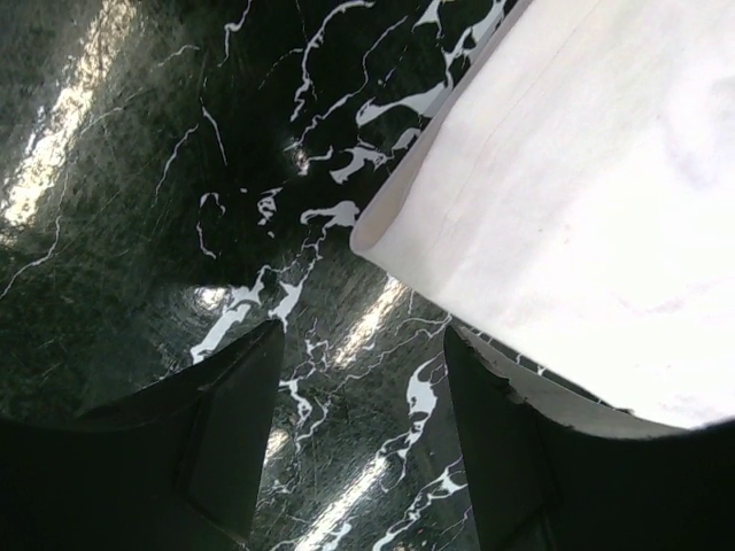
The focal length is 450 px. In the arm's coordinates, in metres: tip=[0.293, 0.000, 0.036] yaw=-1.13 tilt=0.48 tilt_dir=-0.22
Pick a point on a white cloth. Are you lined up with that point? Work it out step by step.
White cloth: at (559, 212)
Going straight down, the gripper lands at: (342, 297)
Gap right in the picture ≈ 0.090 m
Gap up in the picture ≈ 0.027 m
Picture right, in the arm's axes = (cos(yaw), sin(yaw)) = (cos(-1.13), sin(-1.13)) = (0.427, -0.904)
Picture up, in the arm's axes = (-sin(yaw), cos(yaw)) = (0.904, 0.427)
Move = gap right × picture right + gap up × picture up = 0.090 × (0.427, -0.904) + 0.027 × (0.904, 0.427) = (0.063, -0.070) m
Goal = tip + move = (0.293, 0.000) + (0.063, -0.070) = (0.356, -0.070) m
Length of the move = √(0.063² + (-0.070)²) = 0.094 m
Lined up (within 0.02 m)? 0.094 ≥ 0.02, so no
